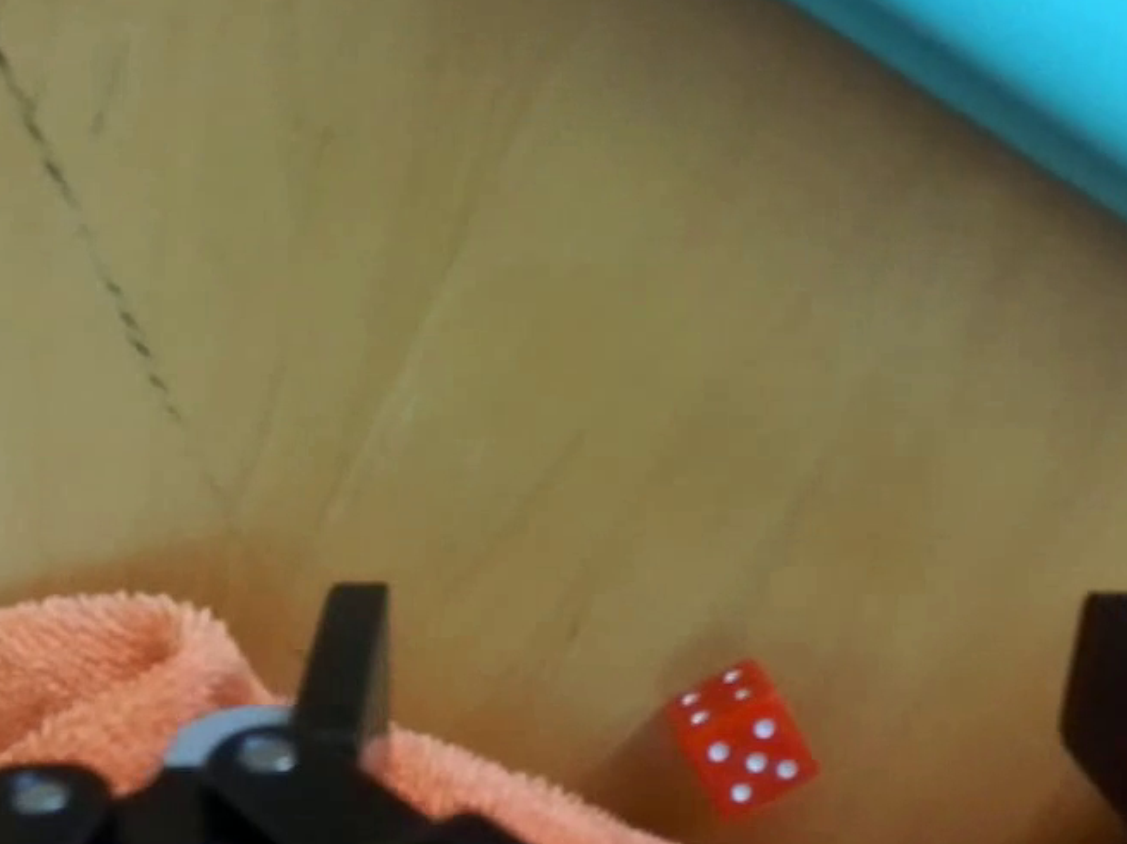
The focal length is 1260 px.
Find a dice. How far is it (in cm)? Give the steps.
Location: (729, 719)
Edge pixels: (707, 681), (771, 801)
Apparent size = sqrt((771 - 707)^2 + (801 - 681)^2) = 136 px
Actual size ≈ 2.1 cm
Distance from the camera = focal length * actual size / apparent size = 1260 * 2.1 / 136 = 19.5 cm
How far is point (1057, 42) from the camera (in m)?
0.149
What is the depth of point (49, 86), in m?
0.171
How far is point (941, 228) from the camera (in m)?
0.180
